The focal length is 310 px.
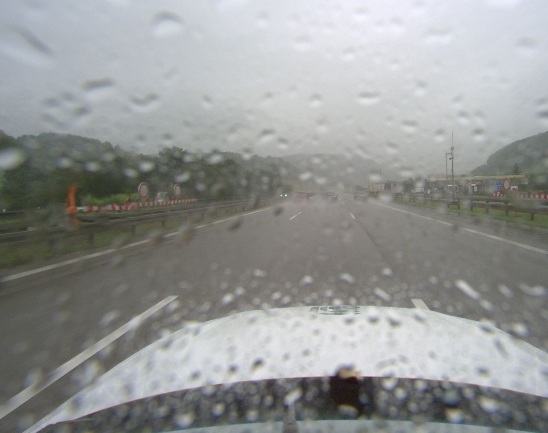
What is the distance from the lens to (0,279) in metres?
6.81

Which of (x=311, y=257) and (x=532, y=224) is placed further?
(x=532, y=224)

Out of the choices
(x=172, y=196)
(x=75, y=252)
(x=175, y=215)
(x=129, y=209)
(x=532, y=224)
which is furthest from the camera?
(x=172, y=196)

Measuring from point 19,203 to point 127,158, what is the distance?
6972 cm

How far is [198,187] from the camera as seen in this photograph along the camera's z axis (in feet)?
61.5

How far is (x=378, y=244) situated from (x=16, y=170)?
277 ft

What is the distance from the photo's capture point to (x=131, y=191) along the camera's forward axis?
46.9 ft

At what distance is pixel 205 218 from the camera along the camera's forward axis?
63.0ft

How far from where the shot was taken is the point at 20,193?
71991 mm

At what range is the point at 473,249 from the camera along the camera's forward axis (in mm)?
7062

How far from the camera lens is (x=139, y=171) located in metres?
15.2

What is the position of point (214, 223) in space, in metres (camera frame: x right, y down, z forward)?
(-2.80, 0.28, 16.29)

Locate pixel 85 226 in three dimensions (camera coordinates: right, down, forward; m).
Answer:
(-6.61, 0.26, 12.70)

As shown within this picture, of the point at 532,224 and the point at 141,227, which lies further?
the point at 141,227

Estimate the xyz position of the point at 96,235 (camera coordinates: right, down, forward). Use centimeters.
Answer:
(-645, 61, 1316)

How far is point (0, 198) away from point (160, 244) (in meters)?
75.2

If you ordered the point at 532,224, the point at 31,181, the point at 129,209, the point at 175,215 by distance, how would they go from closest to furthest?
the point at 532,224
the point at 129,209
the point at 175,215
the point at 31,181

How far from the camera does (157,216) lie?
15877 millimetres

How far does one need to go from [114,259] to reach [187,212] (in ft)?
12.6

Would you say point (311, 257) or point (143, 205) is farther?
point (143, 205)

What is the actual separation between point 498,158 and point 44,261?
179 ft

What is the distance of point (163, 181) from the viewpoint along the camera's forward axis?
1734 cm

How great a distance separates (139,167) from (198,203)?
5.52m
